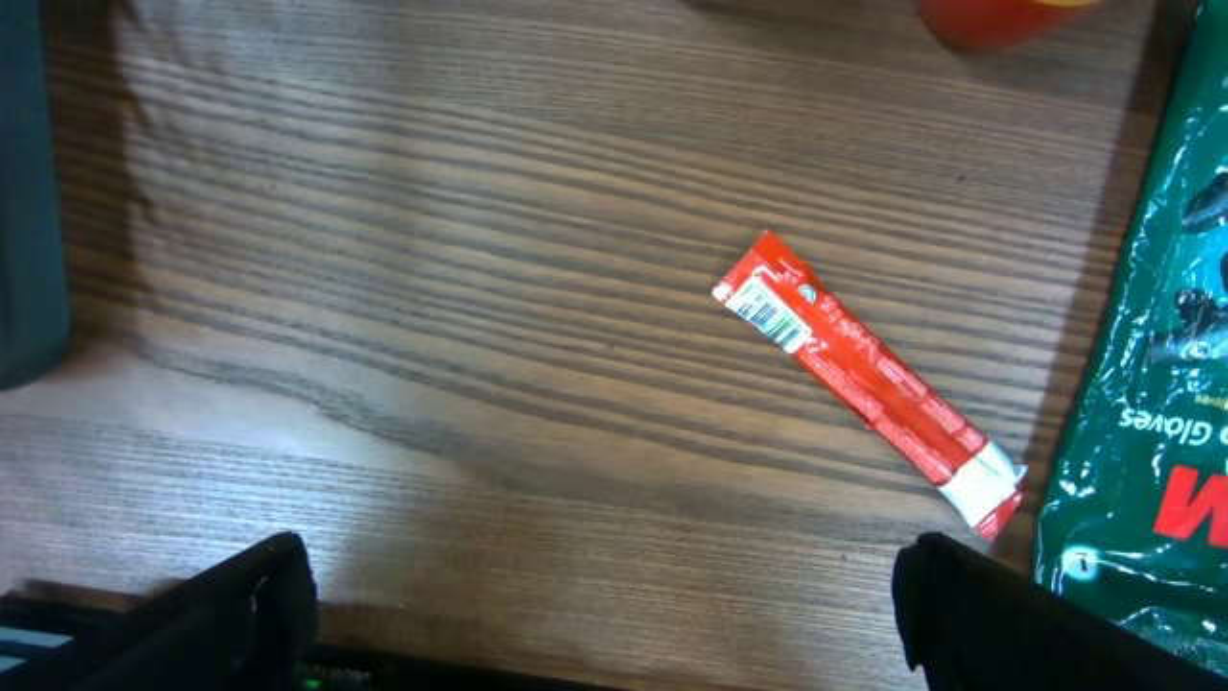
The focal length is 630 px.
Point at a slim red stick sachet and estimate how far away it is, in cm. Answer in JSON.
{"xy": [774, 290], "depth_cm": 24.5}
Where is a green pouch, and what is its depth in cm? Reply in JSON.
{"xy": [1133, 536], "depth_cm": 24.7}
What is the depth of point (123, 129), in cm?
24.4
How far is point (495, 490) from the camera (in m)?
0.26
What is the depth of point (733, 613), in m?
0.27
